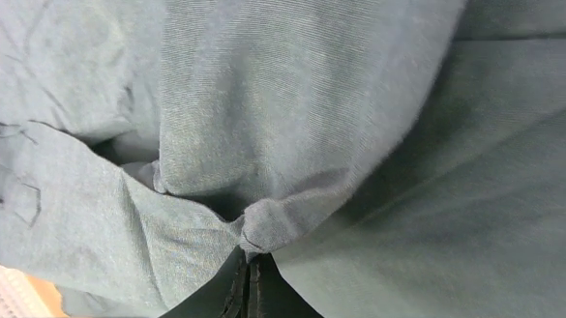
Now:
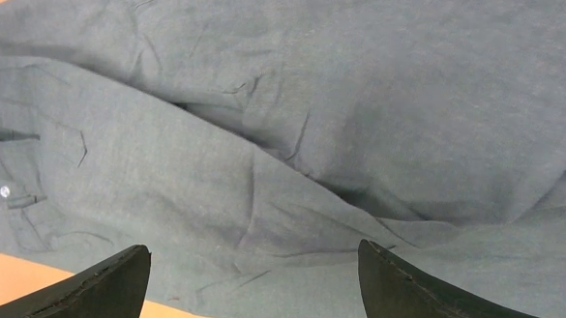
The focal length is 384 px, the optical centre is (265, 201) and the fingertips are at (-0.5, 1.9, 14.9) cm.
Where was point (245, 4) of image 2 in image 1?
[74, 8]
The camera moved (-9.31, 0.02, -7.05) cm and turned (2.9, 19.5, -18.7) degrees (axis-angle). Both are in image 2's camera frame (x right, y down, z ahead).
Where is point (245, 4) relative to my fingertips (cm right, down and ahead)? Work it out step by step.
In image 1: (74, 8)
Lens distortion: small
Corrected for the turn = (74, 8) rotated by (-2.9, -19.5, 18.7) degrees = (-23, -94)
Shift in x = -23 - 245 = -268 px
Pixels from centre = -23 - 265 = -288 px
Depth = (focal length * move right - pixels from centre * move ahead) / shift = (384 * (-9.31) - (-288) * (-7.05)) / (-268) = (-3575.04 - 2030.4) / (-268) = -5605.44 / (-268) = 20.9 cm
Right of the camera ~ -1.1 cm
Down from the camera ~ -10.9 cm
From the fingertips = (right, down, depth) - fingertips = (-1.1, -10.9, 20.9) - (-0.5, 1.9, 14.9) = (-0.6, -12.8, 6.0) cm
Between the fingers? no
